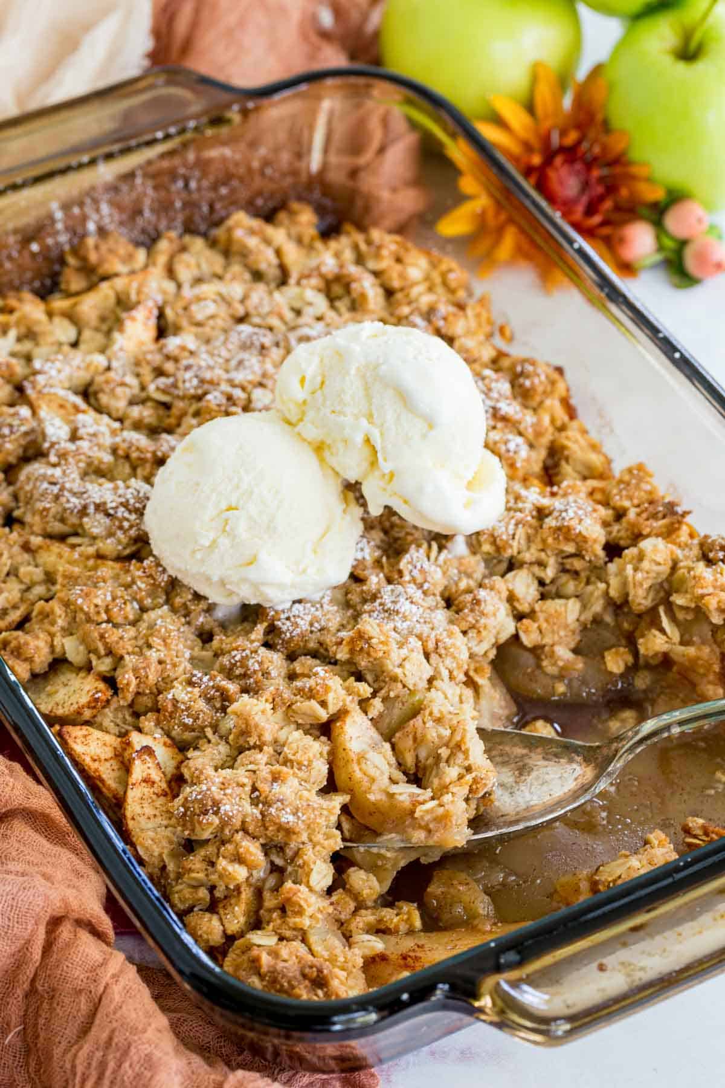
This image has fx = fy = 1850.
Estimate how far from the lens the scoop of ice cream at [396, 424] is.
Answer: approx. 47.8 centimeters
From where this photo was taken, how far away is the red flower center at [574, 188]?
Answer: approx. 60.1 centimeters
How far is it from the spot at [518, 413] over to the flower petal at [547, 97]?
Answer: approx. 13.2 centimeters
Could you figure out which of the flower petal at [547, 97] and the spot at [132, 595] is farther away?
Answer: the flower petal at [547, 97]
